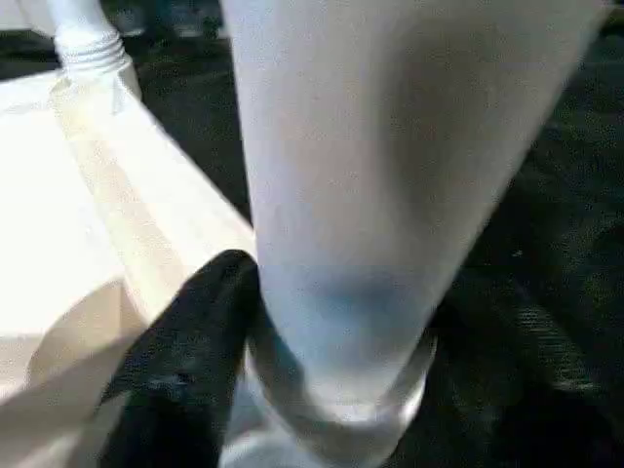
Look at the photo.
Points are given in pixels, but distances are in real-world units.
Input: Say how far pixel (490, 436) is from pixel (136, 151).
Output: approx 26.4 cm
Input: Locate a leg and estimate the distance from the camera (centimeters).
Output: (389, 175), 4.7 cm
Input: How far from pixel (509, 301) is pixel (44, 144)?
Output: Close to 31.3 cm.
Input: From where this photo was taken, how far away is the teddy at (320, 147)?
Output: I'd need a view that shows the teddy, and this one doesn't.
